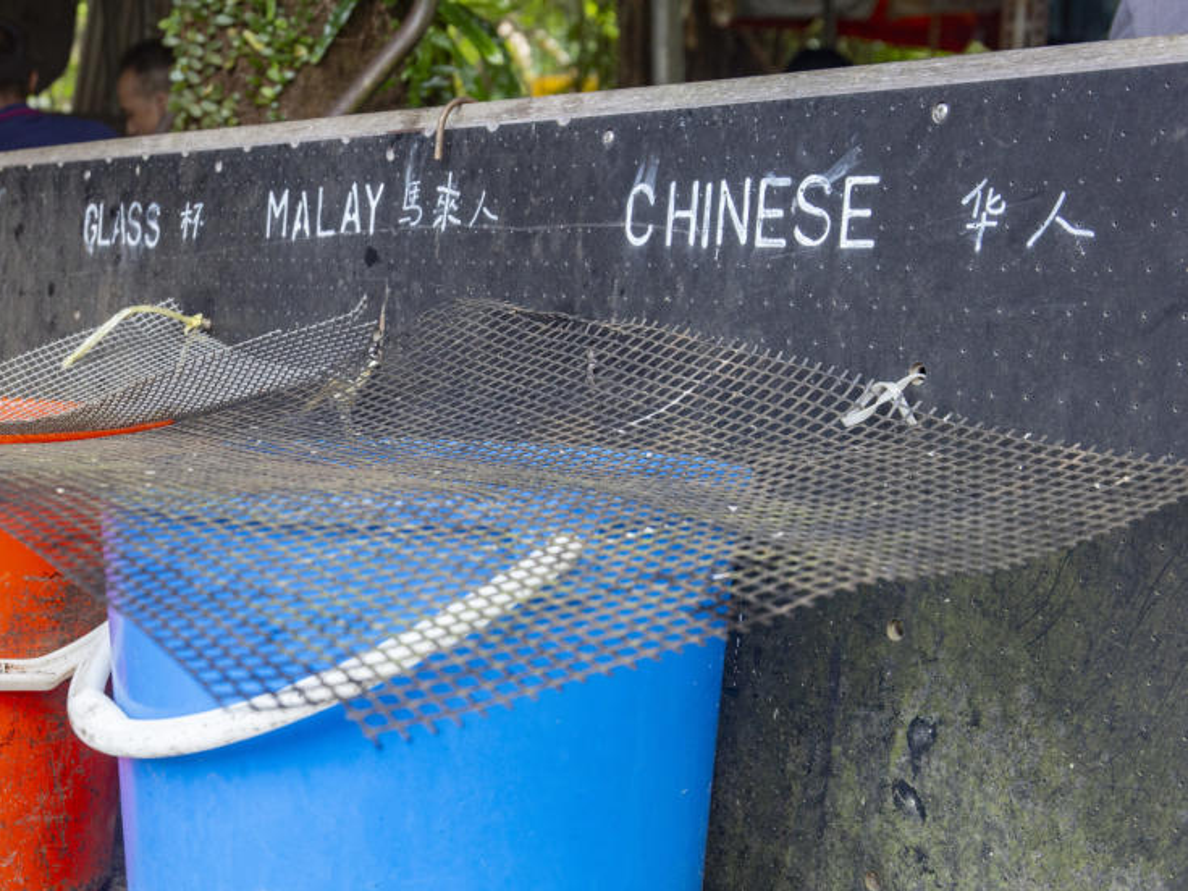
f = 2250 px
- Camera-to-white plastic handle grip seen at <306, 691> range, in m? Digits only.
= 1.121
